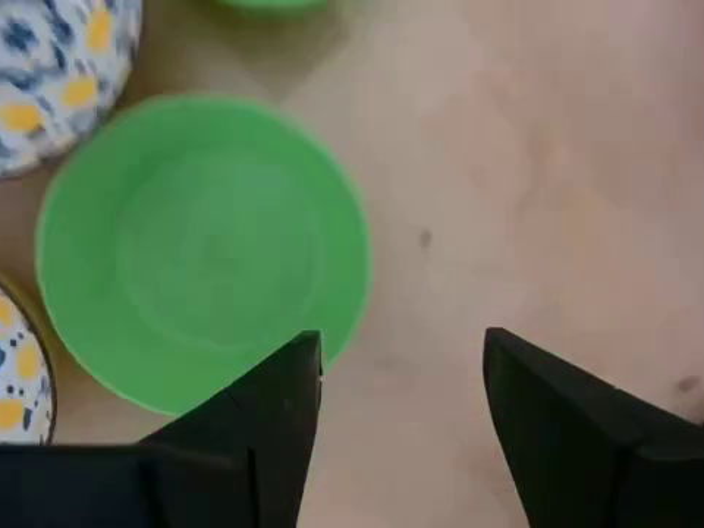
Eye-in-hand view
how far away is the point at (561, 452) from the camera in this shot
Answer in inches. I'd say 2.8in.
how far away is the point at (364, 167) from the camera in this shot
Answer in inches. I'd say 8.8in.
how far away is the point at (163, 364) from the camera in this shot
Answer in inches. I'd say 7.6in.
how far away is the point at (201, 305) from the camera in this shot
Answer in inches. I'd say 8.0in.
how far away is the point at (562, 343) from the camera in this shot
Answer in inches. I'd say 9.9in.
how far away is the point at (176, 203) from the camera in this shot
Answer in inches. I'd say 7.9in.
